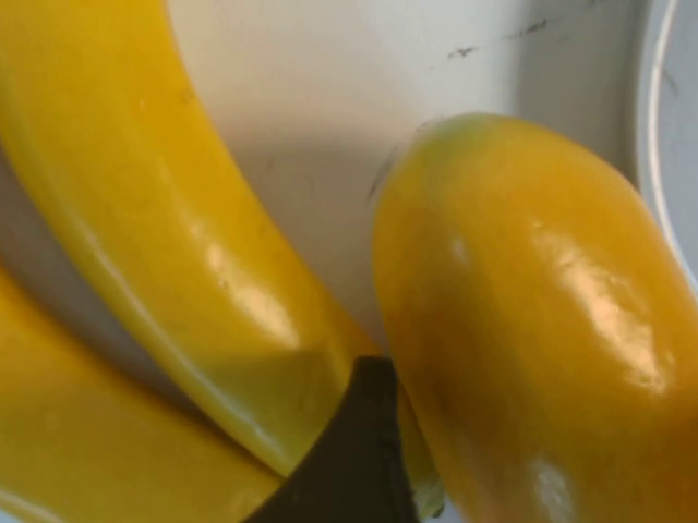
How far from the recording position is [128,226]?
0.387ft

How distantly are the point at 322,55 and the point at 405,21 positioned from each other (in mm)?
20

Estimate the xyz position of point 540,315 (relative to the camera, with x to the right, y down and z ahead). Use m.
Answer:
(0.029, 0.007, 0.097)

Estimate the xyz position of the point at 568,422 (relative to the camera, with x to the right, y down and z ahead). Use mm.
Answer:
(32, 22, 95)

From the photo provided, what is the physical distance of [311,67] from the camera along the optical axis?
15.0 centimetres

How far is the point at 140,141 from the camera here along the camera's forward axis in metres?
0.116

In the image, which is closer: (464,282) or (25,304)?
(464,282)

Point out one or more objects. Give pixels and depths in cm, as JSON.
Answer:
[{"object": "fruit", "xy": [524, 327], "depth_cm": 9.7}, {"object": "banana", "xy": [164, 240], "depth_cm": 11.9}]

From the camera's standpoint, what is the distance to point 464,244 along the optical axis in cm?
10.2

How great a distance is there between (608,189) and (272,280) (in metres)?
0.061

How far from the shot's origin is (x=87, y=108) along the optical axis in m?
0.113

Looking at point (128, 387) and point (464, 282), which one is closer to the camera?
point (464, 282)

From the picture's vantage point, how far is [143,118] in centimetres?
11.6

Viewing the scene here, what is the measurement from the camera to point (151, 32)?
0.120 meters

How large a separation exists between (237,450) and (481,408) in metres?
0.063

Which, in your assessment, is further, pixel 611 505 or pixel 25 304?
pixel 25 304

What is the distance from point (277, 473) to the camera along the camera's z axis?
0.468ft

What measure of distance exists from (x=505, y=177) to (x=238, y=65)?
0.074 metres
